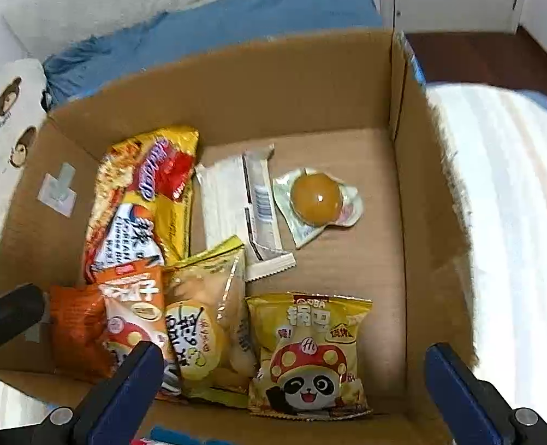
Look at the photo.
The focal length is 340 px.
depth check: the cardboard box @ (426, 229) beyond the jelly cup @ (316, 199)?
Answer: no
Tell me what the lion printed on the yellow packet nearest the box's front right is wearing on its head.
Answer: The animal on that packet is a panda, not a lion, and it is wearing a red mushroom-shaped cap with pale spots.
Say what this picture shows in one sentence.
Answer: The picture shows an assortment of wrapped snacks inside an open cardboard box, with parts of a gripper in view at the edges.
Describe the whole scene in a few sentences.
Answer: An open cardboard box holds several packaged snacks, including colorful yellow and orange packets, a white wrapped bar and a small cup with a round brownish-orange content. The box sits on light-colored fabric, with blue cloth behind it. Dark and blue gripper parts are visible along the lower edges of the picture.
